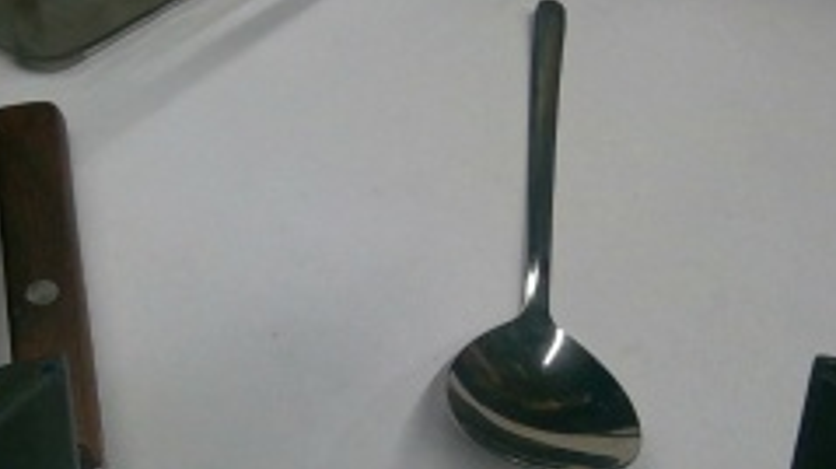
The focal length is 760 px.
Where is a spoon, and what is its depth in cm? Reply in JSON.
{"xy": [540, 407], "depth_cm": 14.2}
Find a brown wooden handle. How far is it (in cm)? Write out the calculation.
Location: (40, 271)
Endpoints: (9, 291), (82, 283)
Size in the image = sqrt((82 - 9)**2 + (291 - 283)**2) = 73 px
True size ~ 1.4 cm
Distance from the camera = focal length * true size / size in the image = 760 * 1.4 / 73 = 14.6 cm
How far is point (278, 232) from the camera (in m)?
0.179
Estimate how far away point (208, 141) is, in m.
0.195
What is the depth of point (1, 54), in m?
0.206
